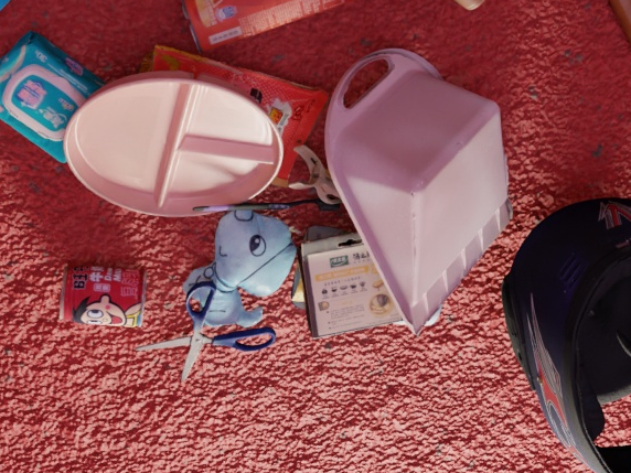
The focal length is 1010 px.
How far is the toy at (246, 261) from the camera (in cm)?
118.8
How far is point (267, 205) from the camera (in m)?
1.146
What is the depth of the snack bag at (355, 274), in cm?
122.7
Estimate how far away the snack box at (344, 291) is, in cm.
117.0
